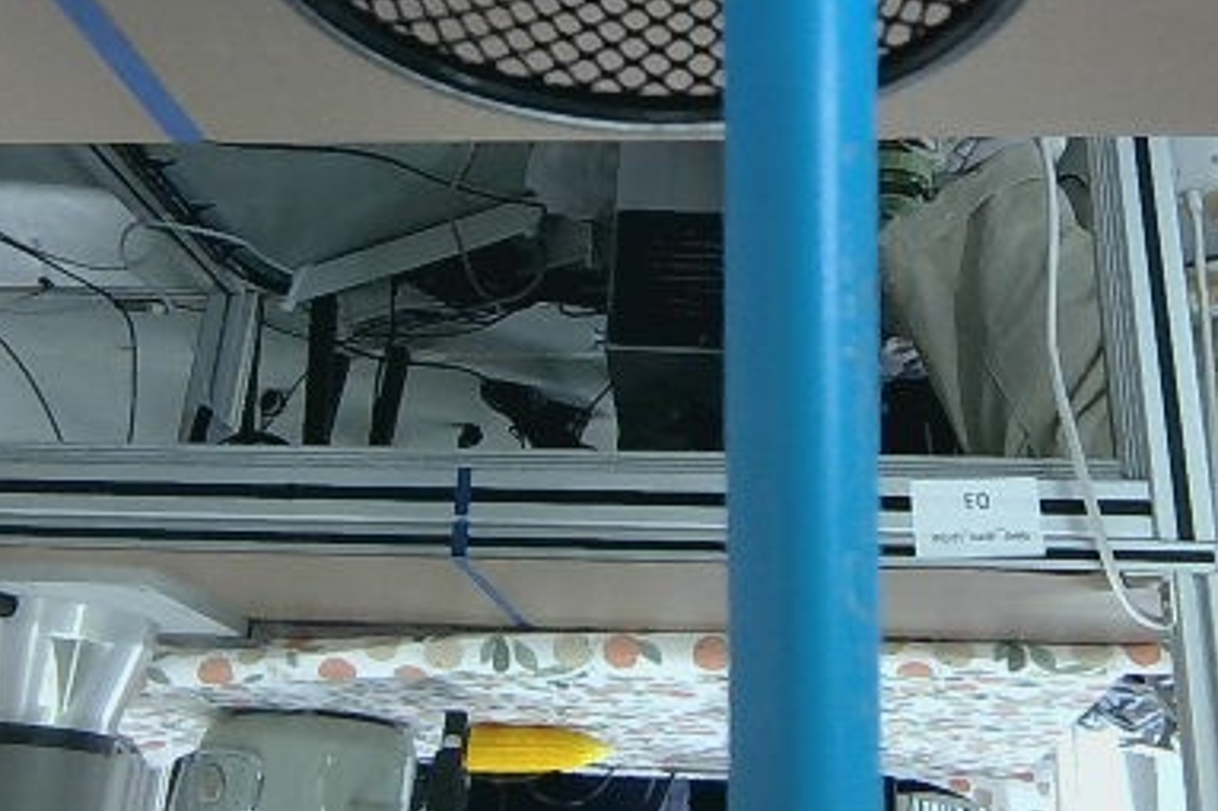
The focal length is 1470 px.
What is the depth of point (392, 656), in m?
0.965
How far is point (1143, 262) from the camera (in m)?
0.866
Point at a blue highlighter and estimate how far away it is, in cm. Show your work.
Position in the image: (802, 411)
Endpoints: (725, 449), (878, 448)
Size in pixels = √((878 - 725)² + (449 - 448)²) = 153 px
Physical size ≈ 1.2 cm
Distance = focal length · physical size / size in pixels = 1470 · 1.2 / 153 = 11.5 cm
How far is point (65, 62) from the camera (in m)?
0.471
